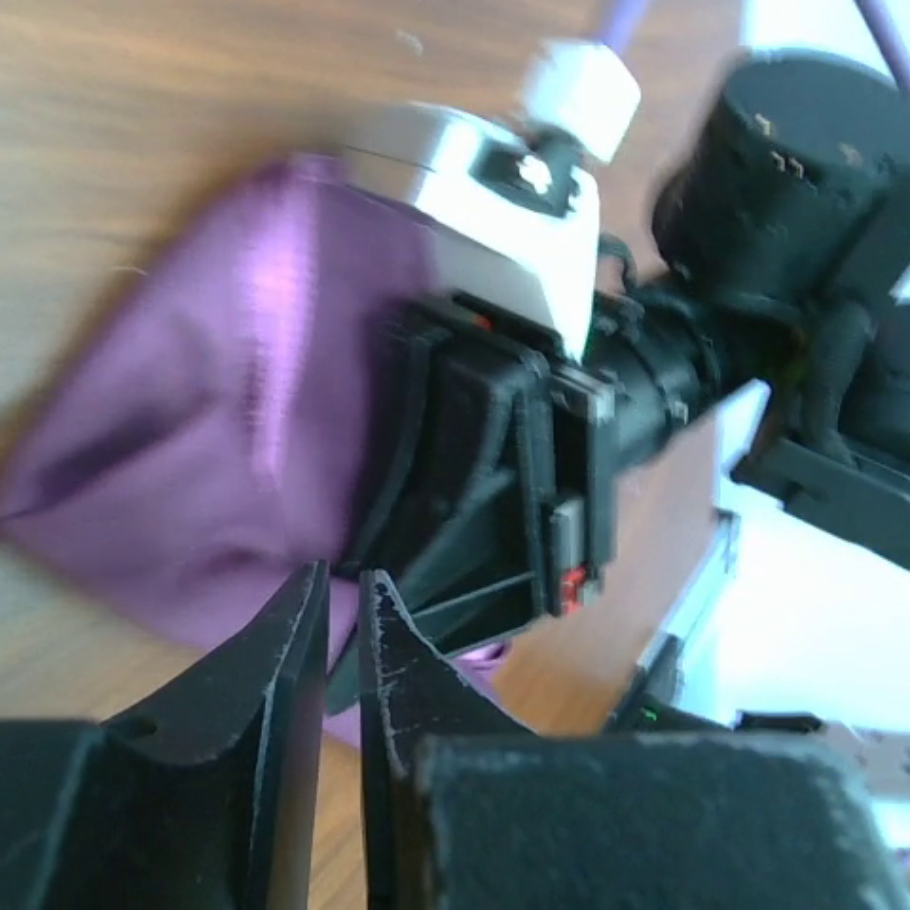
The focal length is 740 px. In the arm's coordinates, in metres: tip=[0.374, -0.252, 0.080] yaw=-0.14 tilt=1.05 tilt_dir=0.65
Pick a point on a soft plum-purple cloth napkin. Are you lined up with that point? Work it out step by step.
Soft plum-purple cloth napkin: pixel (188, 465)
Going straight down, the gripper lands at: (143, 525)
Error right in the picture ~ 0.015 m
Error up in the picture ~ 0.014 m
Picture right, in the arm's axes = (cos(yaw), sin(yaw)) = (cos(-0.14), sin(-0.14)) = (0.990, -0.140)
Picture up, in the arm's axes = (-sin(yaw), cos(yaw)) = (0.140, 0.990)
Move = error right * picture right + error up * picture up = 0.015 * (0.990, -0.140) + 0.014 * (0.140, 0.990) = (0.017, 0.012) m
Target = tip + move = (0.374, -0.252) + (0.017, 0.012) = (0.391, -0.240) m
Distance to move = sqrt(0.017**2 + 0.012**2) = 0.021 m
Lined up (within 0.02 m)? 0.021 >= 0.02, so no
